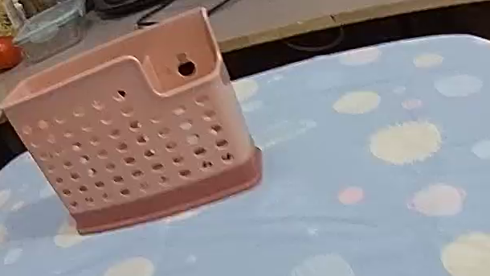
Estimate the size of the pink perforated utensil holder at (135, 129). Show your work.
Actual size ≈ 16.1 cm
Edges: (98, 47), (165, 216)
Size in pixels = sqrt((165 - 98)^2 + (216 - 47)^2) = 182 px
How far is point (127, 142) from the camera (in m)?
0.392
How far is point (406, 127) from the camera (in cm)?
42.3
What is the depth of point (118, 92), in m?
0.369
